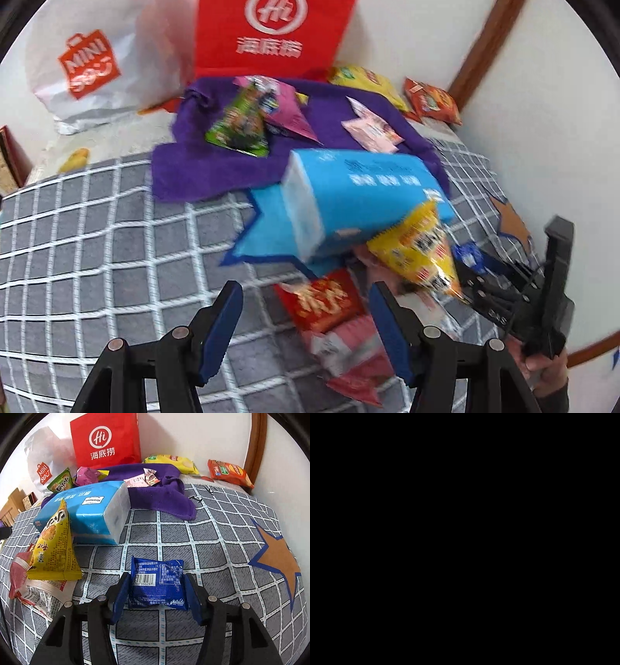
Question: From where this photo was taken, how far away is the bag @ (54,549)? Reply in plain English.
Answer: The bag @ (54,549) is at a depth of 8 cm.

Question: Please give distance of the small blue snack packet @ (158,583) from the pack @ (87,512). Reply in plain English.
Answer: The small blue snack packet @ (158,583) and the pack @ (87,512) sit about 10 cm from each other.

Question: Given the small blue snack packet @ (158,583) and the grey checked bedspread @ (213,533), return the one closer to the camera. Reply in plain English.
Answer: Between the grey checked bedspread @ (213,533) and the small blue snack packet @ (158,583), the nearer to the camera turns out to be the small blue snack packet.

Question: The pack @ (87,512): less than 20 cm from camera?
Answer: Yes

Question: Measure the straight-line distance from the point at (207,509) to the grey checked bedspread @ (213,533). Reply in plain English.
Answer: Taking depth into account, the point at (207,509) and the grey checked bedspread @ (213,533) are 5 cm apart.

Question: Guess how far the point at (219,490) is from the lens. Reply in plain English.
Answer: From the viewpoint of this photo, the point at (219,490) is 25 cm away.

Question: Which is closer: the point at (110,575), the point at (60,576)? Reply in plain English.
Answer: Checking the point at (110,575) against the point at (60,576), the one with less depth is the point at (60,576).

Question: What is the distance between the camera and the point at (138,540)? Reply in plain English.
Answer: The depth of the point at (138,540) is 16 cm.

